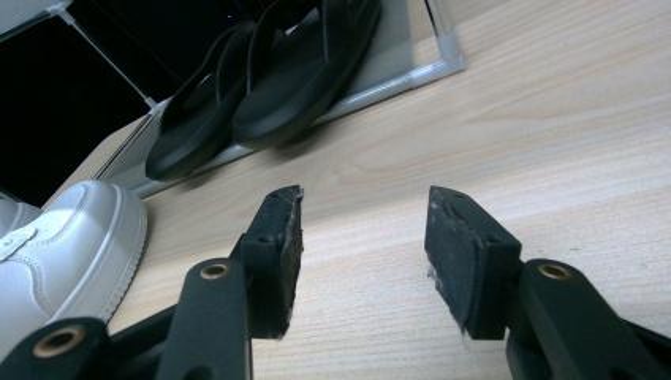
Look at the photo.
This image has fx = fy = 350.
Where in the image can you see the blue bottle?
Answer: The camera can't see the blue bottle from here.
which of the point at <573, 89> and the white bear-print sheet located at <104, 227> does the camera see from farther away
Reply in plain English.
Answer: I don't see the white bear-print sheet anywhere in the frame.
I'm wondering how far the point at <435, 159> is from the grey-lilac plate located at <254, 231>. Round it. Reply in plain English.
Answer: No grey-lilac plate in view, so I can't say.
How far away from the viewer does the point at <242, 162> sit? Round it. Reply in plain English.
Answer: Close to 29 cm.
Find the depth of the sandals located at <271, 72>. Round it. Reply in plain English.
Answer: Around 30 cm.
